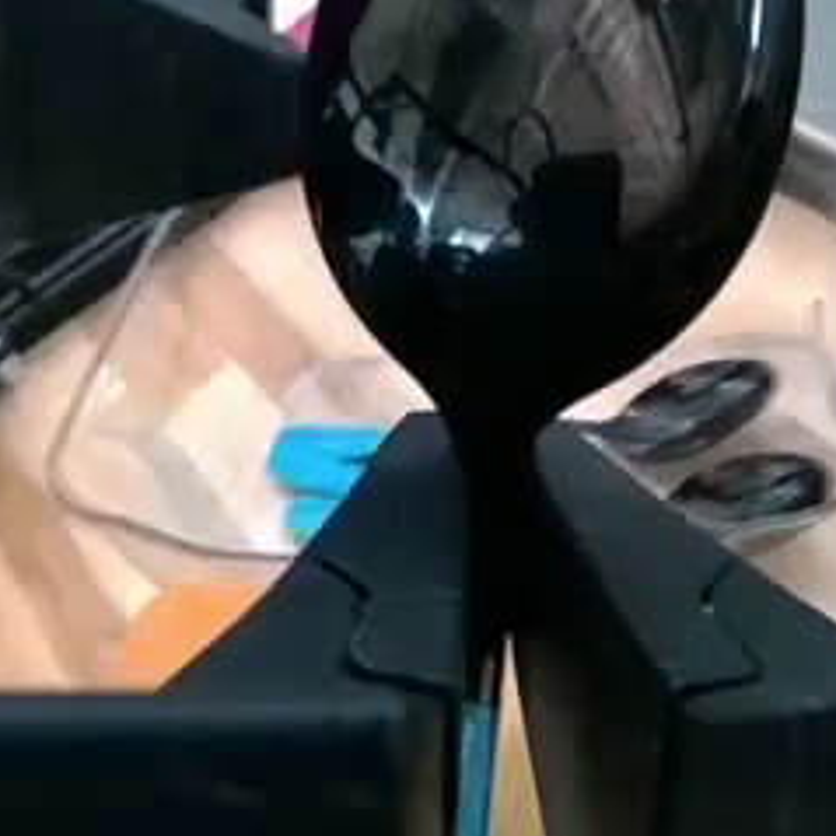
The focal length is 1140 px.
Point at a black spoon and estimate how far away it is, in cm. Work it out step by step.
Location: (571, 19)
Opposite edges: (309, 61), (799, 61)
Size in pixels = 799 − 309 = 490 px
True size ≈ 3.9 cm
Distance = focal length × true size / size in pixels = 1140 × 3.9 / 490 = 9.1 cm
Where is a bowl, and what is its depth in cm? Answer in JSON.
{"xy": [218, 411], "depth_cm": 51.7}
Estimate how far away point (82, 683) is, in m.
0.43
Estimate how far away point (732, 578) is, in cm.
7.2
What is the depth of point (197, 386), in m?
0.53
